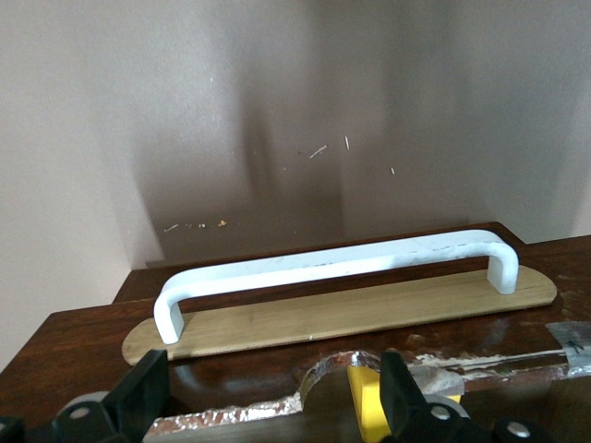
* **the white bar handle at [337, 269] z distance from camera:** 16.3 cm
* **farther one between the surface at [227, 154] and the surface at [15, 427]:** the surface at [227, 154]
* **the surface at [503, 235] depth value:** 30.9 cm
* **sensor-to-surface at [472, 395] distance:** 22.3 cm
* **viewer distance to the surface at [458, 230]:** 32.4 cm
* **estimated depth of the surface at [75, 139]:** 26.9 cm
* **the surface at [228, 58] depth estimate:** 25.0 cm
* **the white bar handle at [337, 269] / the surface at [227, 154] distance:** 16.0 cm
